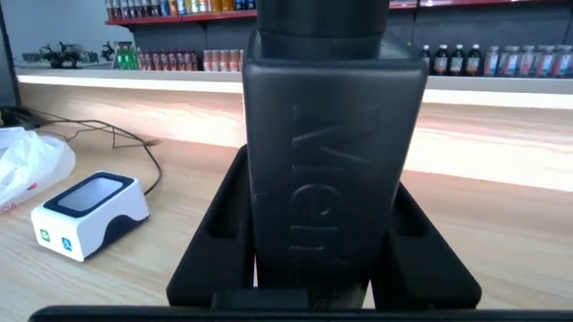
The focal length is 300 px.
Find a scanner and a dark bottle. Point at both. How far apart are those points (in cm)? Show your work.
Scanner: pixel (315, 215), depth ≈ 7.4 cm
Dark bottle: pixel (329, 137), depth ≈ 6.2 cm
Gap in the image plane ≈ 1.9 cm
Depth gap = 7.4 − 6.2 = 1.2 cm
Straight-line distance = √(gap in the image plane² + depth gap²) = √(1.9² + 1.2²) = 2.2 cm
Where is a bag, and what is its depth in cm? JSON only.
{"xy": [37, 156], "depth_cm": 53.8}
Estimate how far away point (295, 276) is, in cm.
8.7
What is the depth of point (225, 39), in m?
2.194
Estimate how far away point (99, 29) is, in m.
3.330
